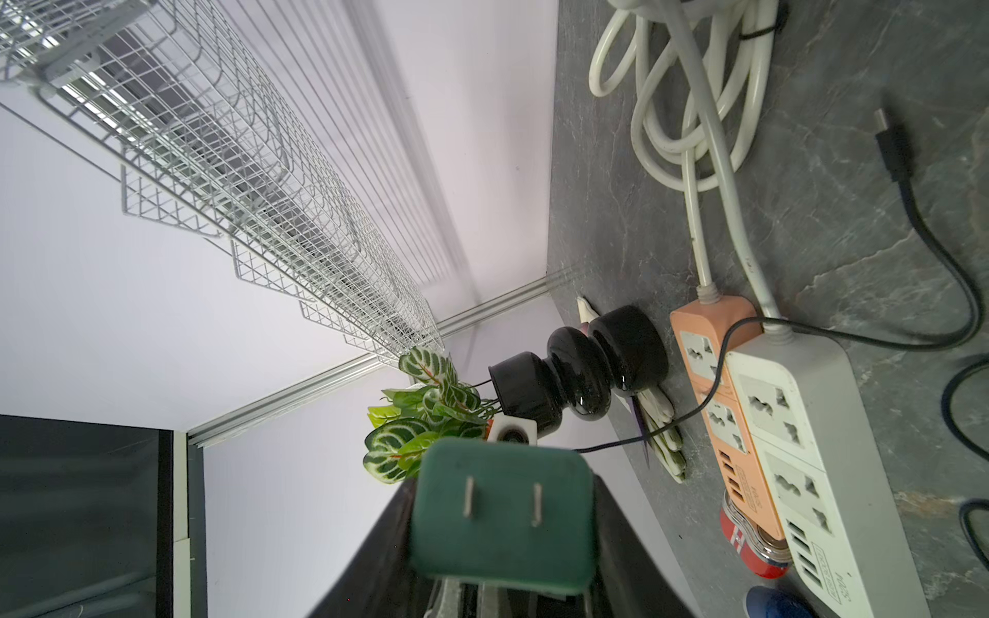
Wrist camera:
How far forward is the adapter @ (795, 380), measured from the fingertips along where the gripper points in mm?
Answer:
78
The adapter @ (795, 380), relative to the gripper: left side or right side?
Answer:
right
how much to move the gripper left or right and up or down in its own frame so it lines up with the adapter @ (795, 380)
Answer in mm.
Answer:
right by 149, down by 24
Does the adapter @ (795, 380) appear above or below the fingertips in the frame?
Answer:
above
